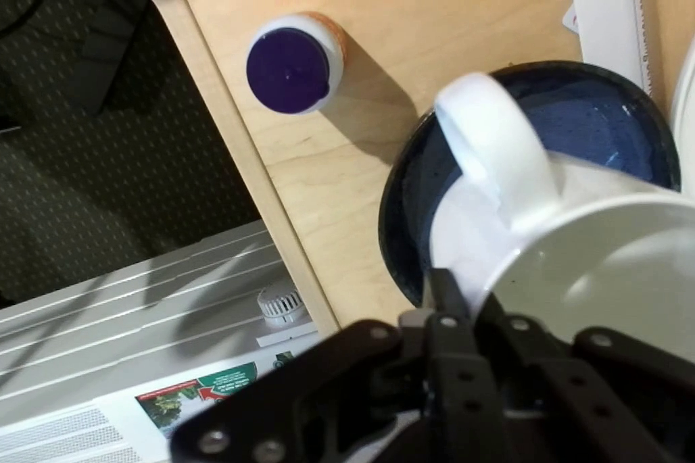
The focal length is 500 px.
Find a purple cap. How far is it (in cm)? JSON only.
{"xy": [286, 63], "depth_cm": 24.0}
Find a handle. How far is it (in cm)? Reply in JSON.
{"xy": [493, 140], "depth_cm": 14.6}
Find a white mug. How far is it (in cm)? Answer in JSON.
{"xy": [685, 274], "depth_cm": 18.1}
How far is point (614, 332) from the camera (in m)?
0.12
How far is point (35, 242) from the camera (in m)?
1.22
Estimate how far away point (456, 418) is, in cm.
8.3
